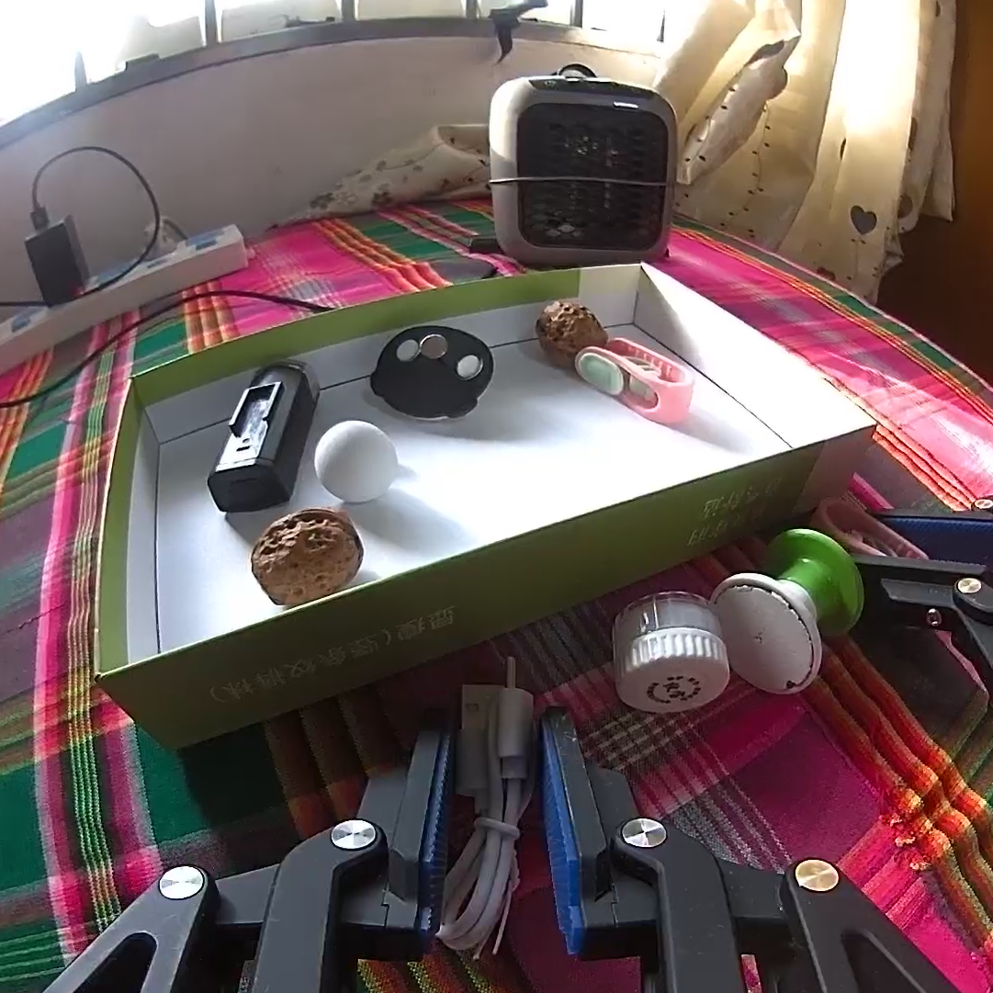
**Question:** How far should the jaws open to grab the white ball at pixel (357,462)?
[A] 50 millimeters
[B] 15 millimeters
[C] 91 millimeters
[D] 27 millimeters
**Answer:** [D]

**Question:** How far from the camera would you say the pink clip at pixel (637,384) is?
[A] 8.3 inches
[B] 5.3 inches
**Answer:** [A]

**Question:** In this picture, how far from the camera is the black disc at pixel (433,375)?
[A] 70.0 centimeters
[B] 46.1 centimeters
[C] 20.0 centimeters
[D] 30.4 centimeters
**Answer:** [C]

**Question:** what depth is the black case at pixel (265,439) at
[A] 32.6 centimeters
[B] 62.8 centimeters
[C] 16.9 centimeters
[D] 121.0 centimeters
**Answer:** [C]

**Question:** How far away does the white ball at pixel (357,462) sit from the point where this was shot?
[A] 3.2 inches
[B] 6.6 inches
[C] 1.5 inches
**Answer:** [B]

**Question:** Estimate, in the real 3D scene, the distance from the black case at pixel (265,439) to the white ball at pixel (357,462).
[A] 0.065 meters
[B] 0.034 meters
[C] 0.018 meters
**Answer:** [B]

